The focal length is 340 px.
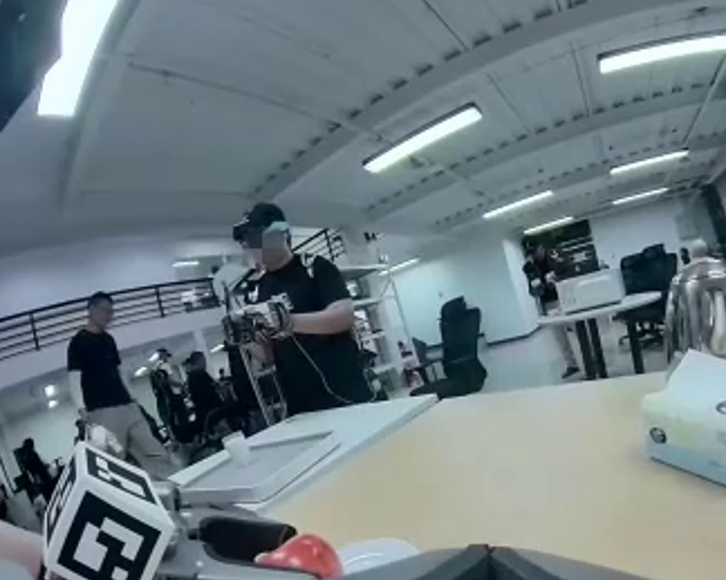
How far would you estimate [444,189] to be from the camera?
4.599 metres

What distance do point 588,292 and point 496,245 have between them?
111.47 inches

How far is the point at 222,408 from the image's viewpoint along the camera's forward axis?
3.591m

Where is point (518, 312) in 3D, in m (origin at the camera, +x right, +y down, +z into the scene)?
(2.194, 0.255, 4.547)

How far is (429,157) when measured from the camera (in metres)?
4.034

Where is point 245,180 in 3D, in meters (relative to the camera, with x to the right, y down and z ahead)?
(-1.199, -1.105, 3.647)

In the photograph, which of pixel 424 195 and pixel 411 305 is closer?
pixel 424 195

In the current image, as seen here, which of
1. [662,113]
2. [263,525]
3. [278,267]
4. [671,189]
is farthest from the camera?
[671,189]

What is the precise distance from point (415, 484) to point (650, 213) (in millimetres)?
5419

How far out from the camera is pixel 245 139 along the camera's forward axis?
3.012 meters

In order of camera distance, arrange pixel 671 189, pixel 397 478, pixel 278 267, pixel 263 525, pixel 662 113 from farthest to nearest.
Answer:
pixel 671 189, pixel 662 113, pixel 278 267, pixel 397 478, pixel 263 525

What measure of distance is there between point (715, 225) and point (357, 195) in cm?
510.5

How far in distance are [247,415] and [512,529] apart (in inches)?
156.07

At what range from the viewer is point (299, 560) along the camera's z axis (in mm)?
230

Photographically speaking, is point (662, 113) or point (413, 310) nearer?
point (662, 113)

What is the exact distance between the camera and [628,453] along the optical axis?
27.7 cm

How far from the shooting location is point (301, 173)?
346.3 cm

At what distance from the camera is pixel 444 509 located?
0.341 meters

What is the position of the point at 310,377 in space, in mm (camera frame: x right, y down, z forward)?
(-220, 339, 1388)

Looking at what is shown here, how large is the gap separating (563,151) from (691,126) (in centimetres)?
186.1

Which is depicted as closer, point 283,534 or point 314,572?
point 314,572

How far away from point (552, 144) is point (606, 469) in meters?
4.282

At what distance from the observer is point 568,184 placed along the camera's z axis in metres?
4.445
